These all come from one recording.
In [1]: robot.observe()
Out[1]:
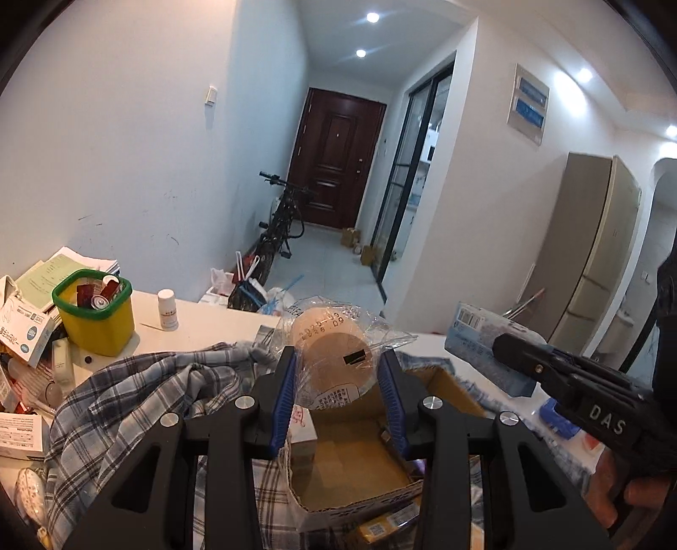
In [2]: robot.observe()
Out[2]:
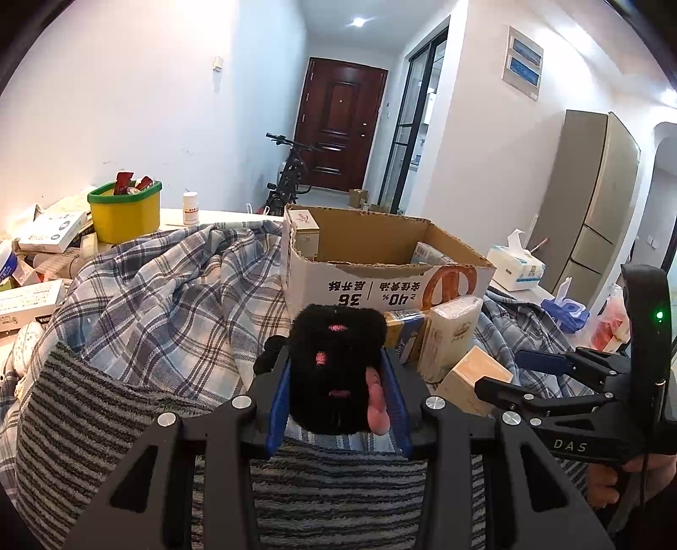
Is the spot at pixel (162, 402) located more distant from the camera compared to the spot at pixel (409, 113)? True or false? false
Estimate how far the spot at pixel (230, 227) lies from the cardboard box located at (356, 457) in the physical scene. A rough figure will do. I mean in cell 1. The 3D distance between the cardboard box located at (356, 457) and the spot at pixel (230, 227) comes to 182 cm.
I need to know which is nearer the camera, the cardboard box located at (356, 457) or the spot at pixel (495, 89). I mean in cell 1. Out of the cardboard box located at (356, 457) and the spot at pixel (495, 89), closest to the camera is the cardboard box located at (356, 457).
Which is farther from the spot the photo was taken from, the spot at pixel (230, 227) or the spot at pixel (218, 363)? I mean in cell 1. Of the spot at pixel (230, 227) and the spot at pixel (218, 363), the more distant from the viewpoint is the spot at pixel (230, 227).
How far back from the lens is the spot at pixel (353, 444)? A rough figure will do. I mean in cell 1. Looking through the camera, the spot at pixel (353, 444) is about 27 cm away.
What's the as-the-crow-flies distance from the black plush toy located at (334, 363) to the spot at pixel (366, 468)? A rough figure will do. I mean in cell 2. The straight-line distance between the black plush toy located at (334, 363) and the spot at pixel (366, 468) is 8 cm.
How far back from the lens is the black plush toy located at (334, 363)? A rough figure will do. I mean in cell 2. The black plush toy located at (334, 363) lies at roughly 11 cm from the camera.
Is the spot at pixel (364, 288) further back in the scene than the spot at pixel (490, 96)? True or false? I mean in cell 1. true
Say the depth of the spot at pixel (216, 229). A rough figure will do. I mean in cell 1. Measured from the camera, the spot at pixel (216, 229) is 148 cm away.
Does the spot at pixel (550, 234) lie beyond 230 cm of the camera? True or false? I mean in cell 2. false
